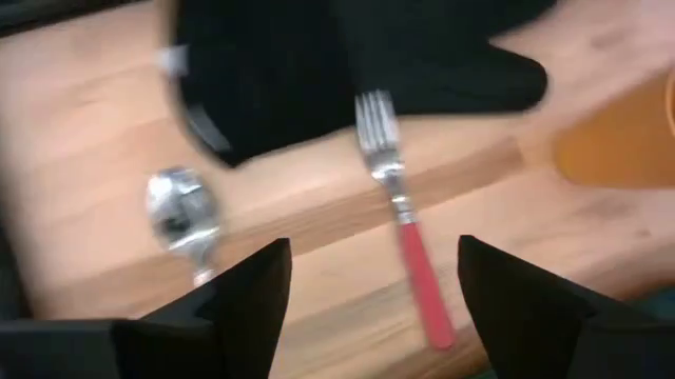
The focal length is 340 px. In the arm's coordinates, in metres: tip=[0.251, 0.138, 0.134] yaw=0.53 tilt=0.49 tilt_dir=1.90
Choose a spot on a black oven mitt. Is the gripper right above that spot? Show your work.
Black oven mitt: pixel (282, 57)
Going straight down, the gripper lands at: (333, 244)
Gap right in the image ≈ -0.040 m
Gap up in the image ≈ 0.132 m
Image right, in the arm's axes = (cos(yaw), sin(yaw)) = (cos(0.53), sin(0.53)) = (0.863, 0.506)
Image up, in the arm's axes = (-sin(yaw), cos(yaw)) = (-0.506, 0.863)
Move = gap right · image right + gap up · image up = -0.040 · (0.863, 0.506) + 0.132 · (-0.506, 0.863) = (-0.101, 0.094) m
Target = tip + move = (0.251, 0.138) + (-0.101, 0.094) = (0.150, 0.232) m
Distance to move = √((-0.101)² + 0.094²) = 0.138 m
Lined up (within 0.02 m)? 0.138 ≥ 0.02, so no
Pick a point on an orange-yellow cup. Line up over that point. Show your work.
Orange-yellow cup: pixel (615, 151)
Going straight down, the gripper lands at: (333, 244)
Gap right in the image ≈ 0.171 m
Gap up in the image ≈ 0.059 m
Image right, in the arm's axes = (cos(yaw), sin(yaw)) = (cos(0.53), sin(0.53)) = (0.863, 0.506)
Image up, in the arm's axes = (-sin(yaw), cos(yaw)) = (-0.506, 0.863)
Move = gap right · image right + gap up · image up = 0.171 · (0.863, 0.506) + 0.059 · (-0.506, 0.863) = (0.118, 0.137) m
Target = tip + move = (0.251, 0.138) + (0.118, 0.137) = (0.369, 0.275) m
Distance to move = √(0.118² + 0.137²) = 0.181 m
Lined up before the move (within 0.02 m)? 0.181 ≥ 0.02, so no
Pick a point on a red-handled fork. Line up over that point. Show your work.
Red-handled fork: pixel (375, 116)
Going straight down, the gripper lands at: (333, 244)
Gap right in the image ≈ 0.030 m
Gap up in the image ≈ 0.095 m
Image right, in the arm's axes = (cos(yaw), sin(yaw)) = (cos(0.53), sin(0.53)) = (0.863, 0.506)
Image up, in the arm's axes = (-sin(yaw), cos(yaw)) = (-0.506, 0.863)
Move = gap right · image right + gap up · image up = 0.030 · (0.863, 0.506) + 0.095 · (-0.506, 0.863) = (-0.022, 0.097) m
Target = tip + move = (0.251, 0.138) + (-0.022, 0.097) = (0.229, 0.235) m
Distance to move = √((-0.022)² + 0.097²) = 0.099 m
Lined up before the move (within 0.02 m)? 0.099 ≥ 0.02, so no
